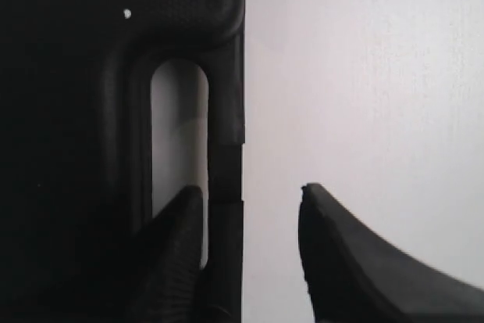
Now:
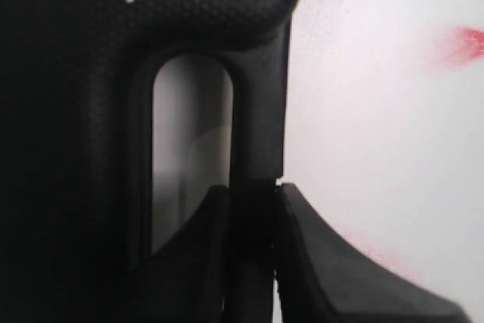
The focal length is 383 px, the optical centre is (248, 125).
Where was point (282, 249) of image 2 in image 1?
on the gripper
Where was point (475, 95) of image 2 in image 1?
out of view
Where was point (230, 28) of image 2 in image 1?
moved
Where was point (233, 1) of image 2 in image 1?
moved
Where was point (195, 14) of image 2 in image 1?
moved
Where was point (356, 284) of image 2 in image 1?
on the gripper
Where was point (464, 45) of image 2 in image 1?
out of view
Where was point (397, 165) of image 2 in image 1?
out of view
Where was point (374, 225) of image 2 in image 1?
out of view
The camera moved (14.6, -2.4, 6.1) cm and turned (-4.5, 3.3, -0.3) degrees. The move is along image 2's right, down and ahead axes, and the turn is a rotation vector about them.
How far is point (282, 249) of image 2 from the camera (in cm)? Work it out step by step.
In image 1: it moves with the camera, so can't triangulate
Depth ≈ 7.9 cm
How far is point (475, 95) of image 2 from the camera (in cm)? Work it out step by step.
In image 1: out of view, so can't triangulate
Depth ≈ 15.3 cm
